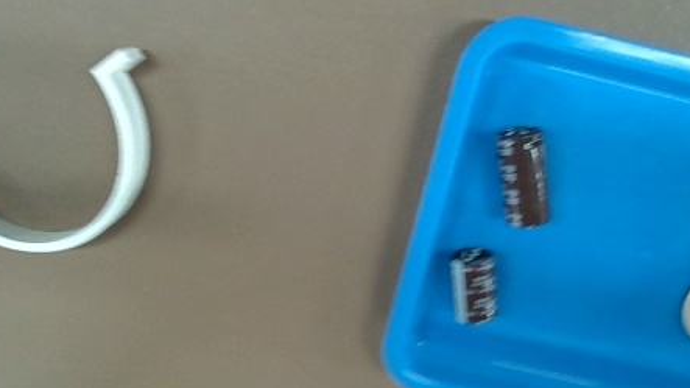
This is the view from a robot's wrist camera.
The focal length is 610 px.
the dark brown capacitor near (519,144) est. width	28 mm.
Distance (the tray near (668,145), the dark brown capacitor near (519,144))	108 mm.
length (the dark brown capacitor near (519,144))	64 mm.
